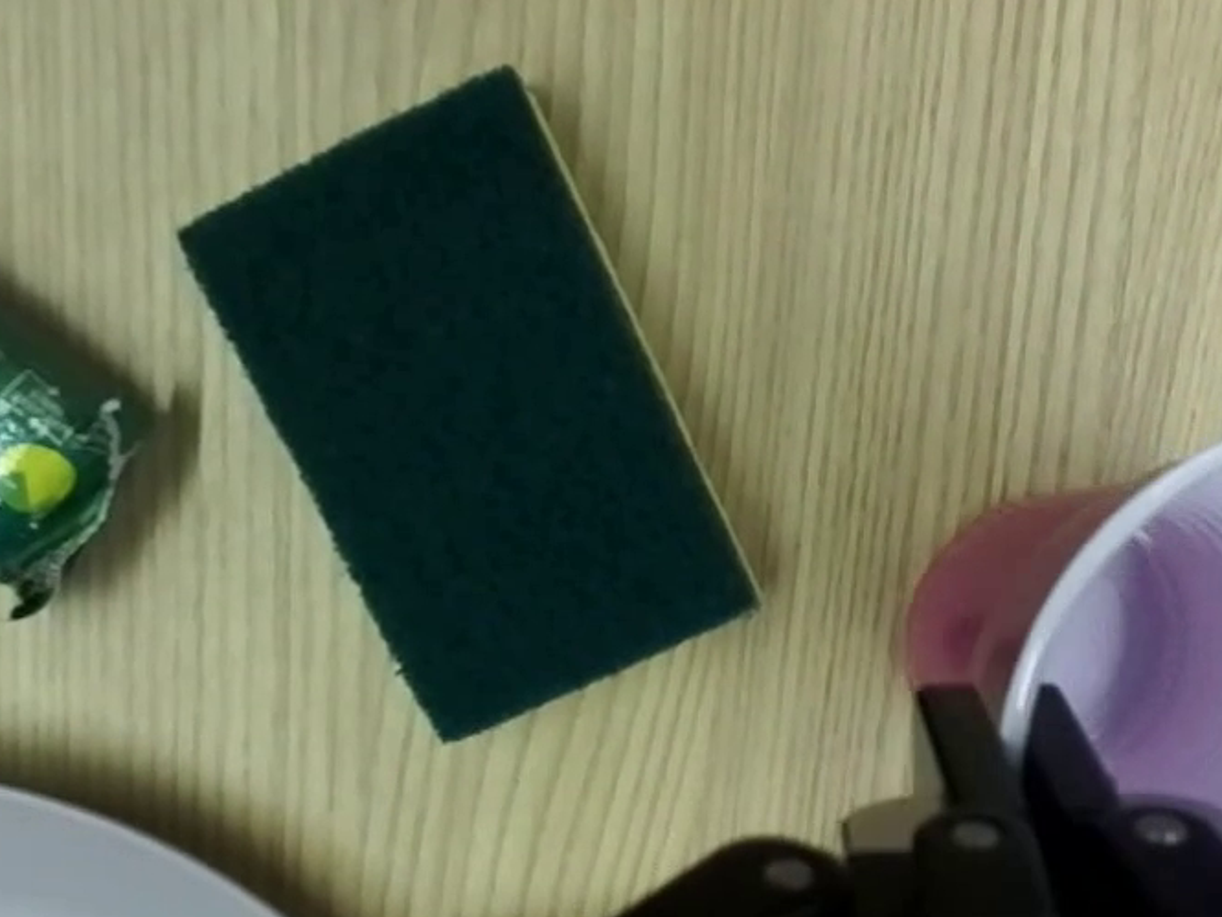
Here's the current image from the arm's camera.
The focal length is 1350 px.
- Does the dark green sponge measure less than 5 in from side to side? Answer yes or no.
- yes
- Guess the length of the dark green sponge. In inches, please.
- 4.3 in
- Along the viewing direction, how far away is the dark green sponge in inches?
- 9.8 in
